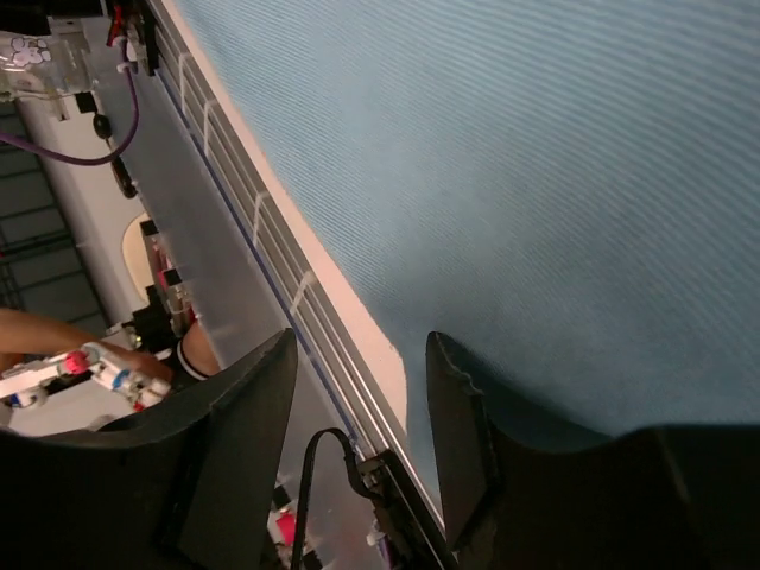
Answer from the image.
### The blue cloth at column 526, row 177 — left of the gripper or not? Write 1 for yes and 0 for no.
0

